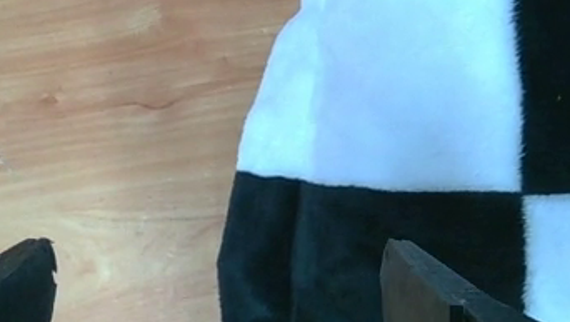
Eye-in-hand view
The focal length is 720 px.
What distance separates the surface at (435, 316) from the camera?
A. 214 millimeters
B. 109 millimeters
B
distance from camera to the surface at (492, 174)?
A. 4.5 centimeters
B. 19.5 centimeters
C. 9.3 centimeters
B
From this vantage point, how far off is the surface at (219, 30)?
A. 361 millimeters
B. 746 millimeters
A
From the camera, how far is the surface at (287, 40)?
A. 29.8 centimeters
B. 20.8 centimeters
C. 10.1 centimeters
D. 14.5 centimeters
A
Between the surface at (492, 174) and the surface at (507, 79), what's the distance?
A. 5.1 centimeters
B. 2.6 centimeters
B
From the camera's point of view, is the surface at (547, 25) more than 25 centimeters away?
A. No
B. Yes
A
